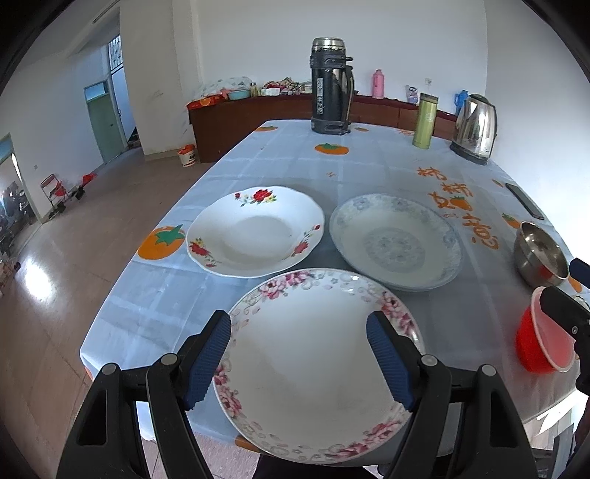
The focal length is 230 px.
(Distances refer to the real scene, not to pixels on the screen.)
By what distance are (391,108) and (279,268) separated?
2.345 m

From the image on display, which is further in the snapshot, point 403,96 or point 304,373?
point 403,96

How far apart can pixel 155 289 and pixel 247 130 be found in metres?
2.510

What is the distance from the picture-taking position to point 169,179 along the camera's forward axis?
2418 mm

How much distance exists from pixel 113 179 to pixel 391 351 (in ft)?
14.677

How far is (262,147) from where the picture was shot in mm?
568

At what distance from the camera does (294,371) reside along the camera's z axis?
6.88 inches

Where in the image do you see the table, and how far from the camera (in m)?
(369, 166), 0.458 m

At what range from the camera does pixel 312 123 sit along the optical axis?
65.1cm

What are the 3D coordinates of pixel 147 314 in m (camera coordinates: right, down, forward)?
(-0.177, 0.071, 0.218)

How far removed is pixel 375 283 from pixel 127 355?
275 mm

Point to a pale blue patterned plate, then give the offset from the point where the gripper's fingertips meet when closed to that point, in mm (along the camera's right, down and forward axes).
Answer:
(396,241), offset (131, -51, 149)

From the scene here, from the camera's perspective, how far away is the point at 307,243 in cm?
25.6

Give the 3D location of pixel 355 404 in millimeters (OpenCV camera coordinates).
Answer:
(47, 121, 149)

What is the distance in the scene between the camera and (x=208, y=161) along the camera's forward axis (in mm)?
2638

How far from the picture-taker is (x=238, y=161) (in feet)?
1.660

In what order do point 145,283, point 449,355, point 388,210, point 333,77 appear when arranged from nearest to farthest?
point 449,355, point 145,283, point 388,210, point 333,77

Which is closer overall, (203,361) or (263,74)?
(203,361)

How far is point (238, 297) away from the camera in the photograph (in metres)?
0.235
